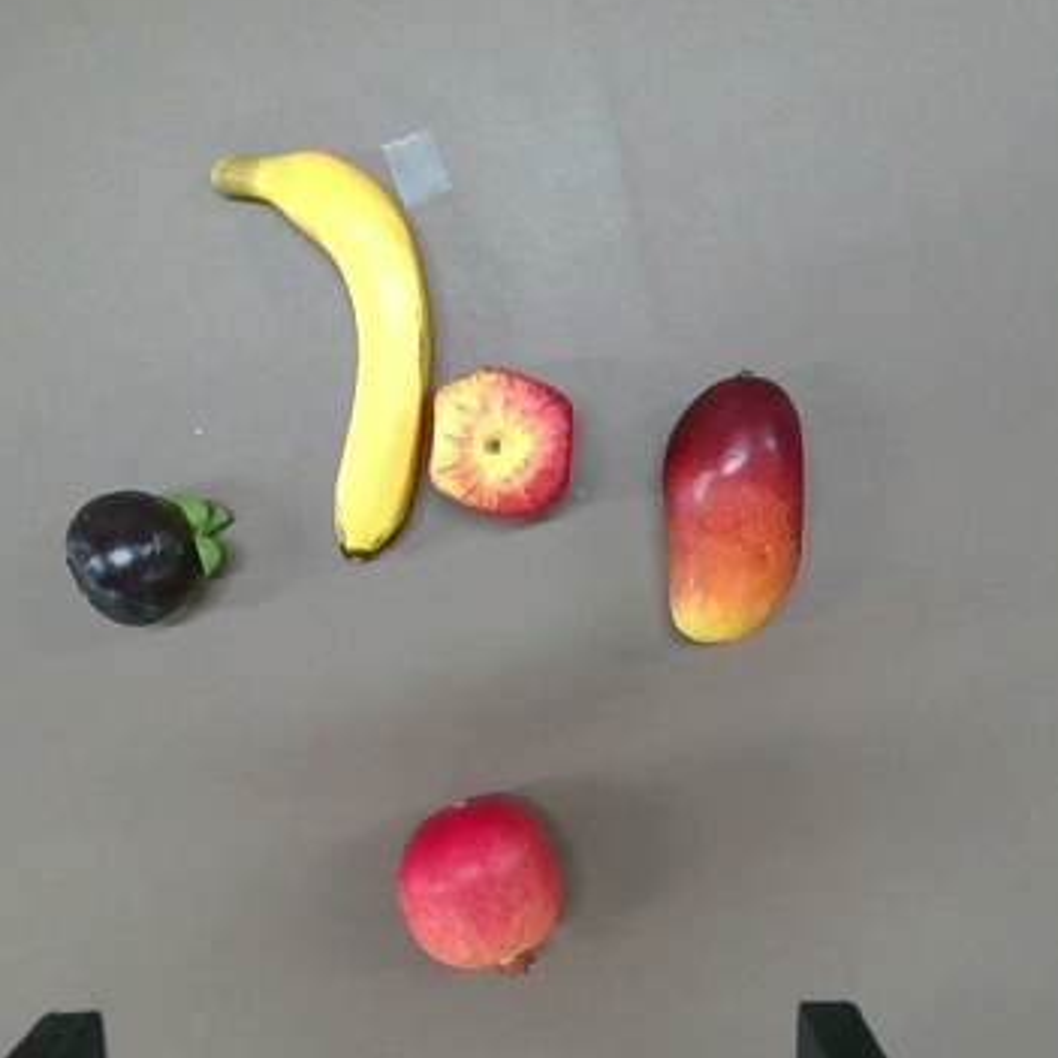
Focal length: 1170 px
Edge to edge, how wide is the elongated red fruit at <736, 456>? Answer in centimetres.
That'd be about 6.1 centimetres.
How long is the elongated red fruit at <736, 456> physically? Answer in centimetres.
It's about 11.7 centimetres long.
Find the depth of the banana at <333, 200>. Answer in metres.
0.517 metres.
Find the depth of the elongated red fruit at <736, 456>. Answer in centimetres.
About 50.9 centimetres.
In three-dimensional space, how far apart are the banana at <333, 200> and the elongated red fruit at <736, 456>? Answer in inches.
8.3 inches or so.
